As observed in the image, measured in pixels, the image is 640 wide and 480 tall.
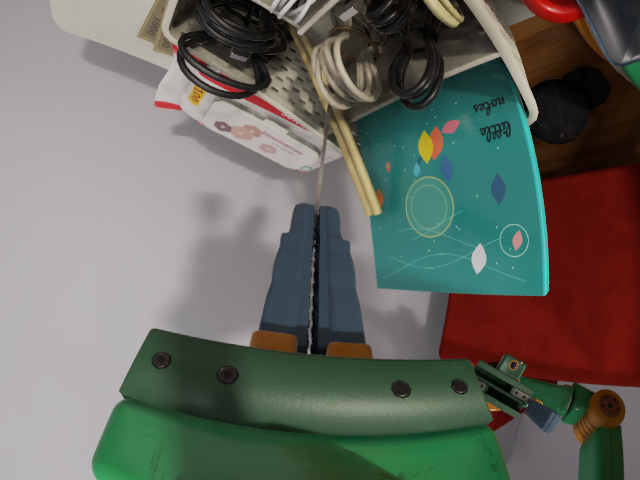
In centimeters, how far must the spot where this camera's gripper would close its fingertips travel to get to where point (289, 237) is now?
4.5

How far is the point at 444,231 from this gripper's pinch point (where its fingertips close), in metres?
0.09

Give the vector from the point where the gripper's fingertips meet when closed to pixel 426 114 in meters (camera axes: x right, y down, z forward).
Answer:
(0.080, -0.078, 0.020)

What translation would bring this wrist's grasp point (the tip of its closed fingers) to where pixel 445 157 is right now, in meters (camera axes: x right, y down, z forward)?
(0.089, -0.044, 0.013)

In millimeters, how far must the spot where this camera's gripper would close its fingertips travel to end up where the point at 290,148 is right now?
139

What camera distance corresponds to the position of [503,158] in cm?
14.8

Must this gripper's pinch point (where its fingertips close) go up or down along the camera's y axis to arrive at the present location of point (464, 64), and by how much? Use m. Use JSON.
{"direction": "up", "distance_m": 0.083}

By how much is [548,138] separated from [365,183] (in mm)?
617

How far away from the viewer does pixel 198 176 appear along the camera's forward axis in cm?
46.2

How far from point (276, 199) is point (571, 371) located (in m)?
0.66

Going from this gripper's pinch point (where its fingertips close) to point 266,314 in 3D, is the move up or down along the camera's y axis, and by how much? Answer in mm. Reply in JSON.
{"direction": "down", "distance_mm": 35}

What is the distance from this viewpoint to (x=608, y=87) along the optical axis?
0.35 metres

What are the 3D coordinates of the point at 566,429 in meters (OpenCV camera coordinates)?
(1.687, 1.297, 1.170)

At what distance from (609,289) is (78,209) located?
919 millimetres

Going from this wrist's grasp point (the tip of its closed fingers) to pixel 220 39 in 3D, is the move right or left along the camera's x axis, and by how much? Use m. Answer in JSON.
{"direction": "left", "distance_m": 0.061}

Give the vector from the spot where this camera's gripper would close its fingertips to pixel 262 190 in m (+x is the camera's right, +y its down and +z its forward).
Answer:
(-0.105, -0.080, 0.363)

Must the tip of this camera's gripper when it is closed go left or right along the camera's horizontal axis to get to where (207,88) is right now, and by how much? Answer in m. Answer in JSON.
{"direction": "left", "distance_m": 0.072}

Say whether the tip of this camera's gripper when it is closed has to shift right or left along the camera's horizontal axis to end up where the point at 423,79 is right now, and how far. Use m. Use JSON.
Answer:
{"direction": "right", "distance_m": 0.051}

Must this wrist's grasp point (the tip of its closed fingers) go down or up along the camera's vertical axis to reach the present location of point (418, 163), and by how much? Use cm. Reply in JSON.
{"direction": "up", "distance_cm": 4.3}

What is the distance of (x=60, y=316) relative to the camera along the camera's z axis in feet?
1.02
